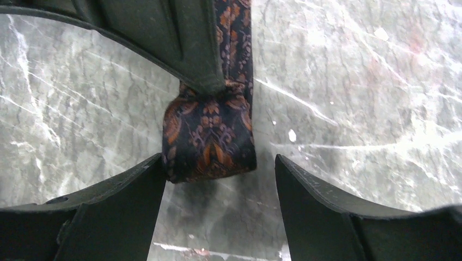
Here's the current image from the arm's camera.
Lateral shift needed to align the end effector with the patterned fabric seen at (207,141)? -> 5 mm to the left
